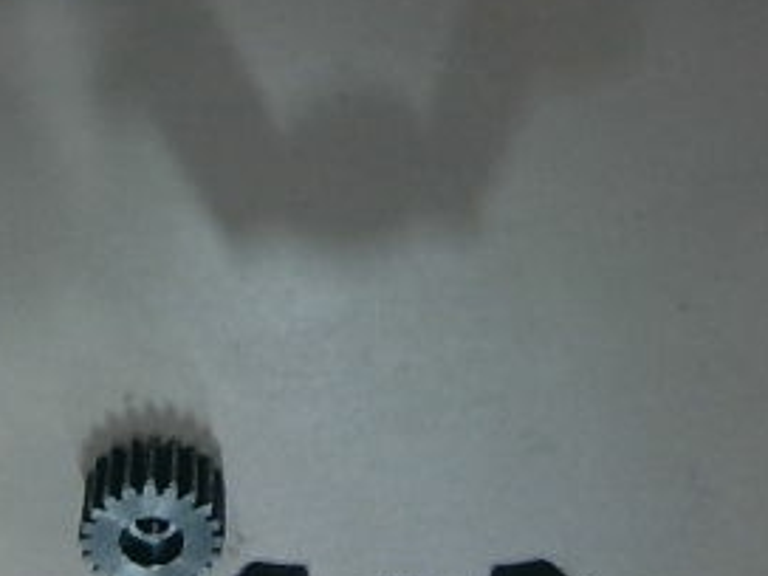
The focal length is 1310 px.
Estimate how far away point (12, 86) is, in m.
0.172
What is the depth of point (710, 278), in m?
0.191
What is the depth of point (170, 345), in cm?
19.1
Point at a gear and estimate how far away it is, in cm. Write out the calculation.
Position in the image: (151, 529)
Endpoints: (83, 515), (224, 515)
Size in pixels = 224 - 83 = 141 px
True size ~ 2.0 cm
Depth = focal length * true size / size in pixels = 1310 * 2.0 / 141 = 18.6 cm
